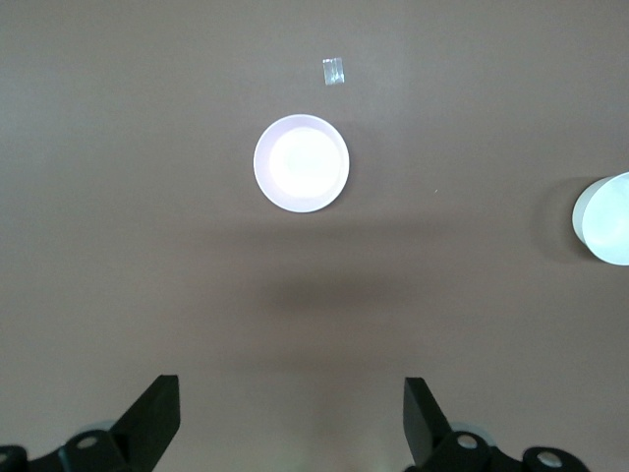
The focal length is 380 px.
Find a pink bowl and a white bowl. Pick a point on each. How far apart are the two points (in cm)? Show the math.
Pink bowl: pixel (301, 163), depth ~ 51.1 cm
White bowl: pixel (604, 219), depth ~ 50.4 cm
Gap across the image ~ 41.2 cm
Depth gap = 51.1 - 50.4 = 0.7 cm
Straight-line distance = sqrt(gap across the image**2 + depth gap**2) = sqrt(41.2**2 + 0.7**2) = 41.2 cm
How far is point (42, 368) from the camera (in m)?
0.620
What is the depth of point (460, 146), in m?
0.497
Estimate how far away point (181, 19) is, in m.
0.477
